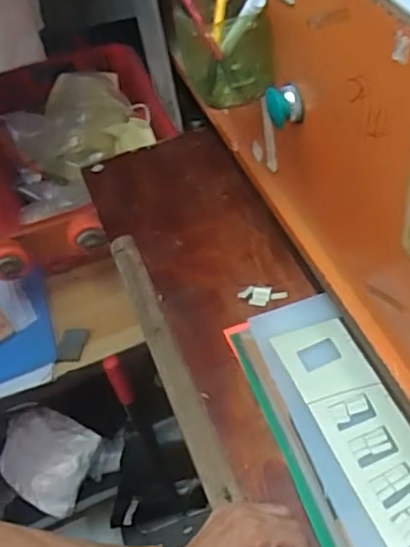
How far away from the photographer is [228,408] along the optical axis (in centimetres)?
68.7

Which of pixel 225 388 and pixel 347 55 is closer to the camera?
pixel 347 55

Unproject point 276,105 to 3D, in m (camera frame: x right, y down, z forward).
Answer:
(0.072, -0.163, 0.606)

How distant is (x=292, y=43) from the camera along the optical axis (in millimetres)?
613

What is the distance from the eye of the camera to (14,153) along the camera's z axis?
129.8cm

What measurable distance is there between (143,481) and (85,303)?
1.679 feet

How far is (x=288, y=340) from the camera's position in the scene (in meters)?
0.680

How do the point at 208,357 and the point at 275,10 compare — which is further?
the point at 208,357

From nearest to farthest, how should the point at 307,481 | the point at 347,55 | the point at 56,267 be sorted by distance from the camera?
the point at 347,55, the point at 307,481, the point at 56,267

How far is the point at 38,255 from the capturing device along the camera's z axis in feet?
3.696

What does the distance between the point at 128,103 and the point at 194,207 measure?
499mm

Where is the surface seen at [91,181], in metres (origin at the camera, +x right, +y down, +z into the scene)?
(-0.176, -0.145, 1.024)

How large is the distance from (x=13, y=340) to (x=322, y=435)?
0.658 m

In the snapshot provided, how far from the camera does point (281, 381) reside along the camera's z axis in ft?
2.132

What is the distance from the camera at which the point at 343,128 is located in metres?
0.540

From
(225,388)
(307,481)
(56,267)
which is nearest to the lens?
(307,481)

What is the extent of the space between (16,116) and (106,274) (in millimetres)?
377

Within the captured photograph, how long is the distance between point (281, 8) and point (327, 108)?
0.352ft

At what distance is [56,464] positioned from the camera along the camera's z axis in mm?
1369

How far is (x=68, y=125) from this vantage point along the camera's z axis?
4.190 ft

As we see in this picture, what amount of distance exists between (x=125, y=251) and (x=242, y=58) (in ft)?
0.975

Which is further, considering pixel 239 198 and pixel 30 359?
pixel 30 359

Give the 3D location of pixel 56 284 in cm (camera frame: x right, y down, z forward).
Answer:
(-27.1, 2.4, 119.6)
